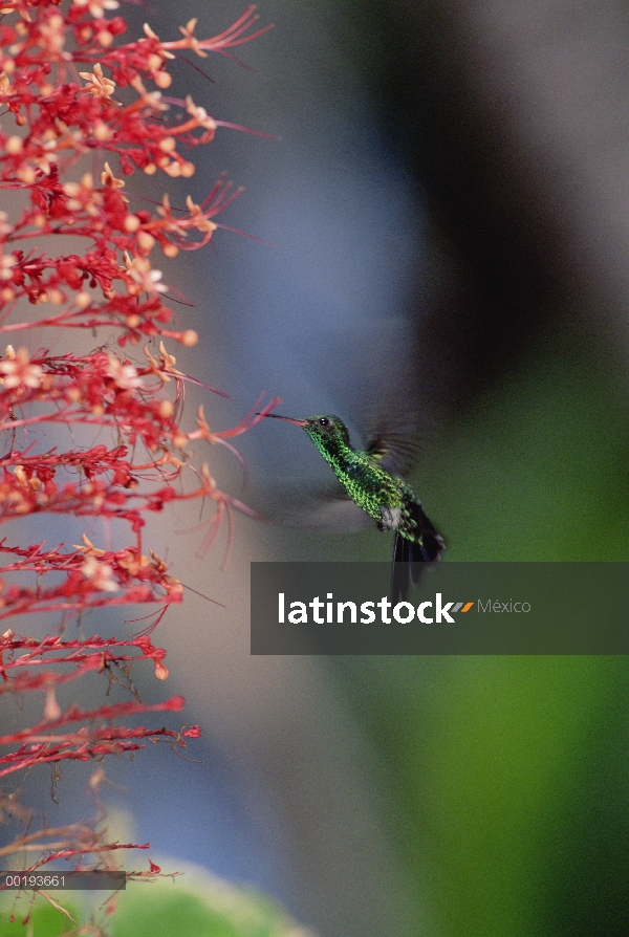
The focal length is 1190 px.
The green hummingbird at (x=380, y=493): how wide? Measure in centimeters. around 2.4 cm
